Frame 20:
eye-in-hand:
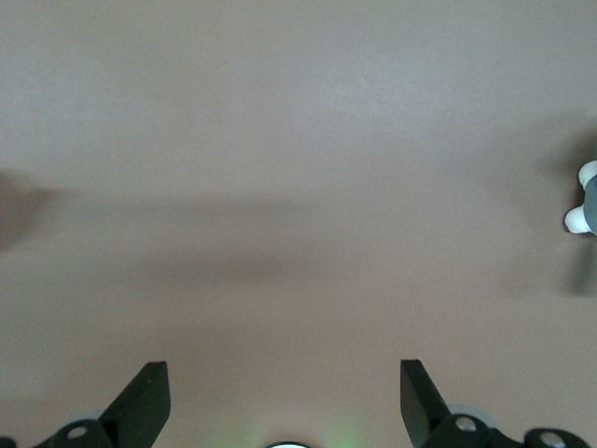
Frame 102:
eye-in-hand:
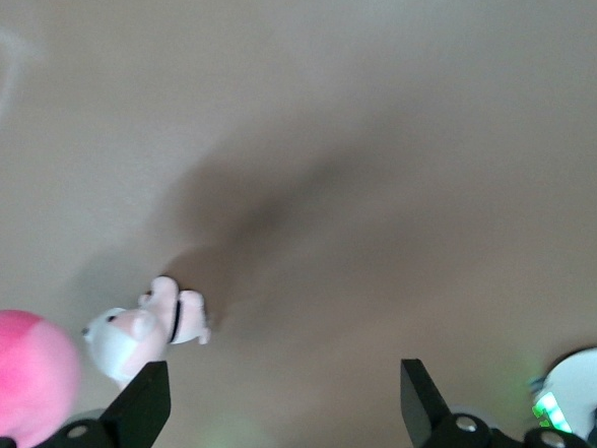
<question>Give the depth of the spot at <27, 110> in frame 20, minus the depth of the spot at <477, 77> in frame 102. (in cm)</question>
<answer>14.9cm</answer>
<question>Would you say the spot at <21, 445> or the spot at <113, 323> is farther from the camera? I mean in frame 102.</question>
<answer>The spot at <113, 323></answer>
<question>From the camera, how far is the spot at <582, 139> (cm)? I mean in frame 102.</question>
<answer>Approx. 46.2cm</answer>
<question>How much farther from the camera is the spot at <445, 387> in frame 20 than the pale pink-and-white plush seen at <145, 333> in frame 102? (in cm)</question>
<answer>8.9cm</answer>
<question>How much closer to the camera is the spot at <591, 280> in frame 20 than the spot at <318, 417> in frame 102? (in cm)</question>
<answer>17.4cm</answer>
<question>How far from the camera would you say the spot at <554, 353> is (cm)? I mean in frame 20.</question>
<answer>Approx. 64.0cm</answer>
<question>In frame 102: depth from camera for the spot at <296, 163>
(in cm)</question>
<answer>Approx. 55.1cm</answer>
